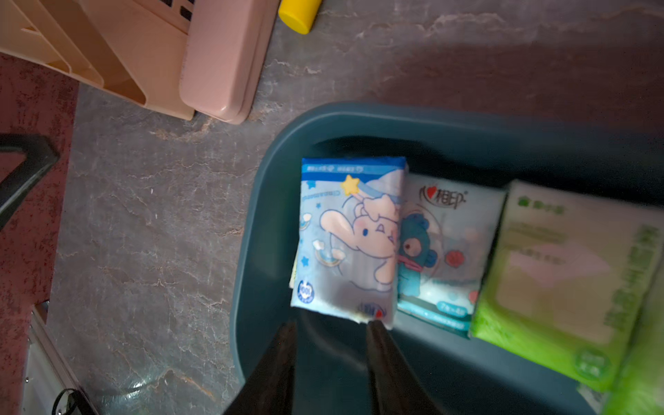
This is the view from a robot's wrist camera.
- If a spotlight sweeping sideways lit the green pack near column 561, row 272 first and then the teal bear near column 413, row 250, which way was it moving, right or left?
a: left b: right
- a
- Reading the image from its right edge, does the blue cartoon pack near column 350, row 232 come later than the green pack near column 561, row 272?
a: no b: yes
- b
